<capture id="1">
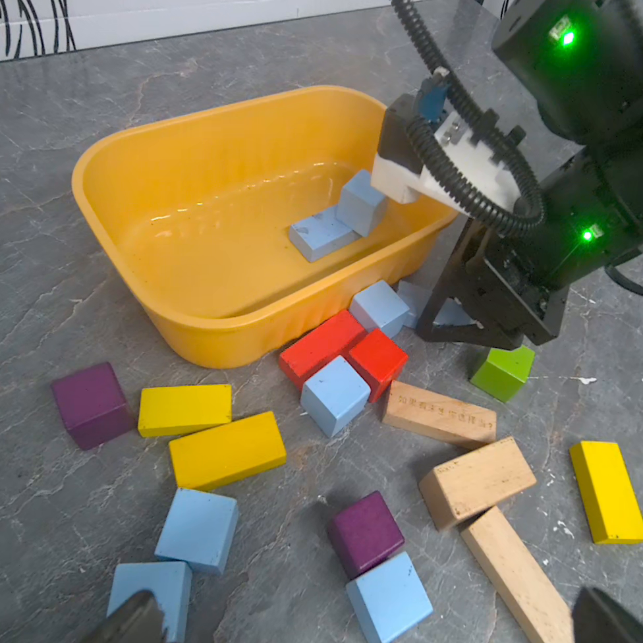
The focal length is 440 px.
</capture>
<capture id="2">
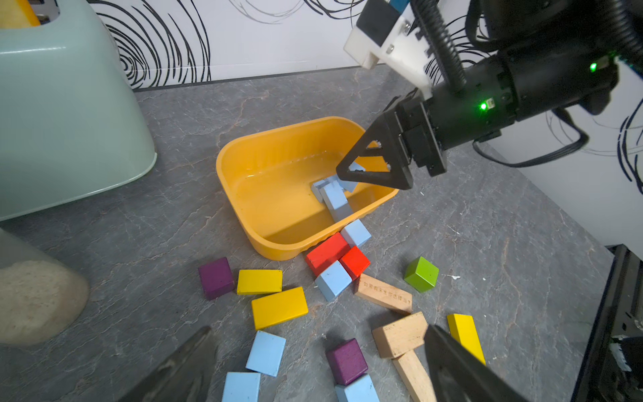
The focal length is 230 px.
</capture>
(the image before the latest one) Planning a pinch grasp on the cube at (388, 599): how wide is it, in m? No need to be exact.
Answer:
around 0.03 meters
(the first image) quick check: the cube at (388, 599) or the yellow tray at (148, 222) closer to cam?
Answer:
the cube
